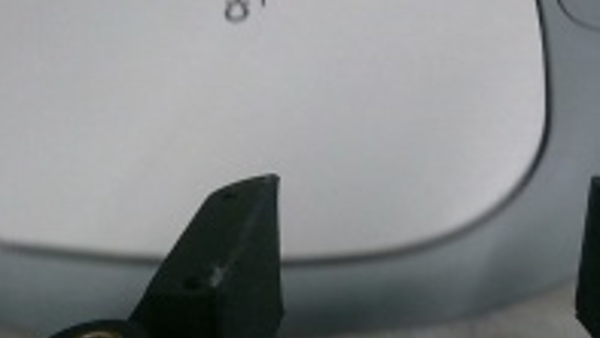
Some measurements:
distance camera to the point at (80, 144): 158mm.
the point at (367, 31) range from camera: 168mm.
depth at the point at (159, 147): 155mm.
